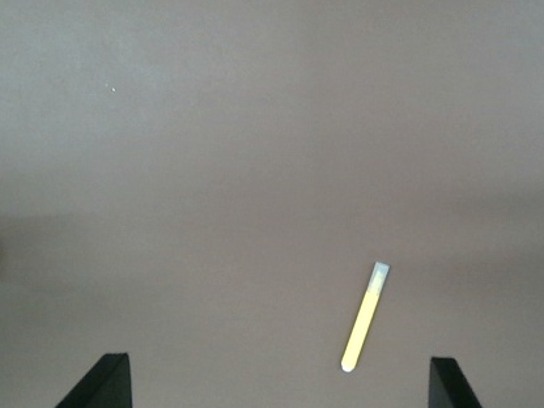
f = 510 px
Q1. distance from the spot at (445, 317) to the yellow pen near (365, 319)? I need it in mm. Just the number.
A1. 90

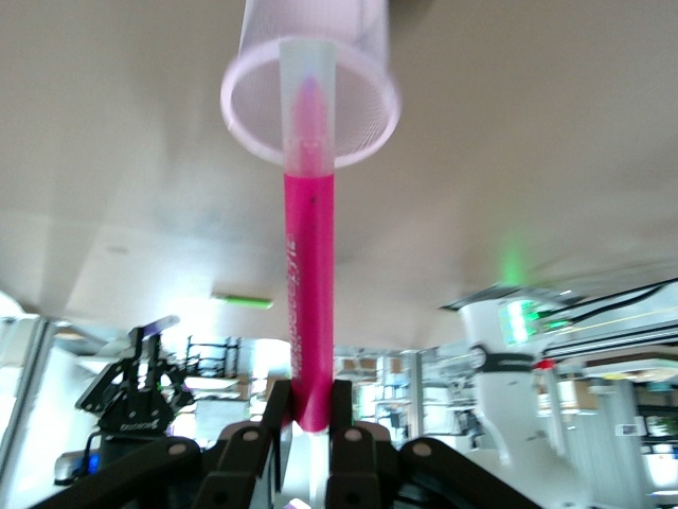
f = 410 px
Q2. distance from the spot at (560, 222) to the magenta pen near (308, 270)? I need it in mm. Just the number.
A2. 472

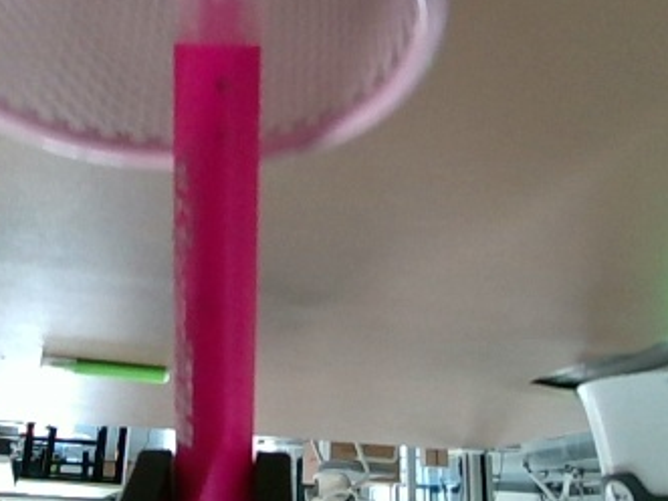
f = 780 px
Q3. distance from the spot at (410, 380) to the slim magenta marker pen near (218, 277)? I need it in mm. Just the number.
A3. 707

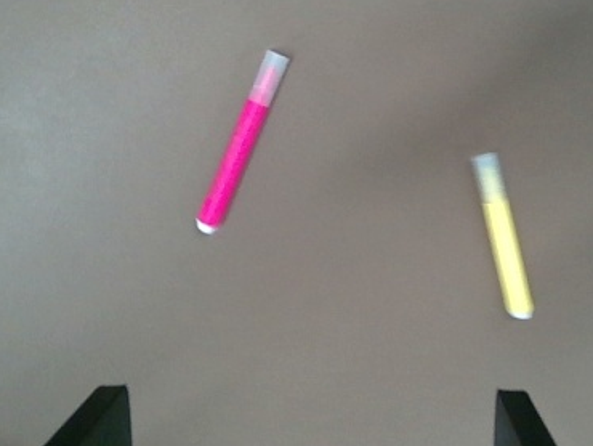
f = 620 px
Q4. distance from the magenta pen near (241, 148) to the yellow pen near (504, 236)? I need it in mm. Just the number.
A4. 203

